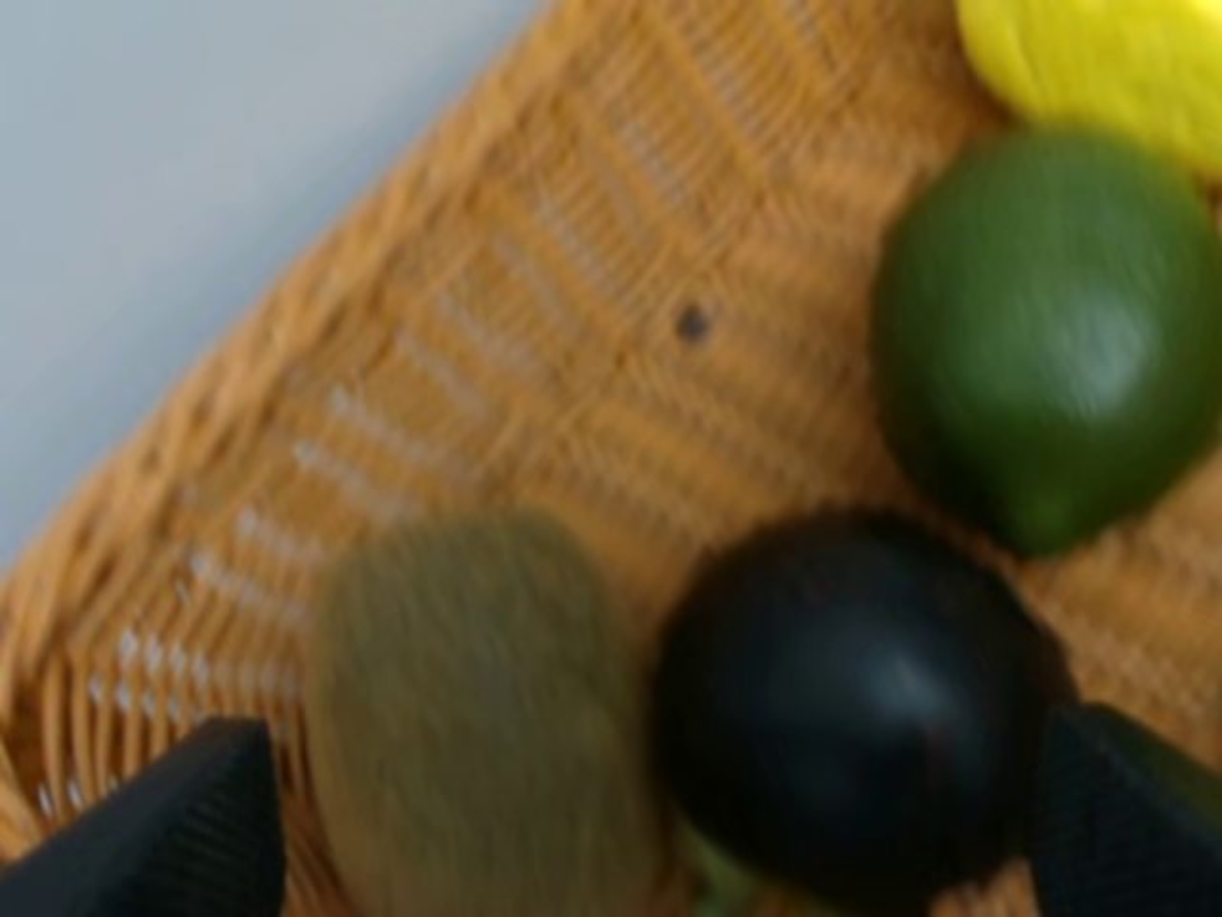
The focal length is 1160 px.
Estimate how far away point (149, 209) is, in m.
0.22
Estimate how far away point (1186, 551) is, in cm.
19.5
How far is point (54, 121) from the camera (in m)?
0.19
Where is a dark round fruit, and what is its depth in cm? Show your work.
Position in the image: (850, 705)
Endpoints: (776, 880), (936, 537)
Apparent span = sqrt((936 - 776)^2 + (880 - 537)^2) = 378 px
Actual span ≈ 5.0 cm
Distance = focal length * actual span / apparent span = 1160 * 5.0 / 378 = 15.3 cm
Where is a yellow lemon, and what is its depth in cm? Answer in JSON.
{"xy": [1098, 58], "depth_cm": 19.1}
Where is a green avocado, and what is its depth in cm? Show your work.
Position in the image: (1043, 323)
Endpoints: (1046, 127), (1046, 554)
Apparent span = 554 - 127 = 427 px
Actual span ≈ 6.4 cm
Distance = focal length * actual span / apparent span = 1160 * 6.4 / 427 = 17.4 cm
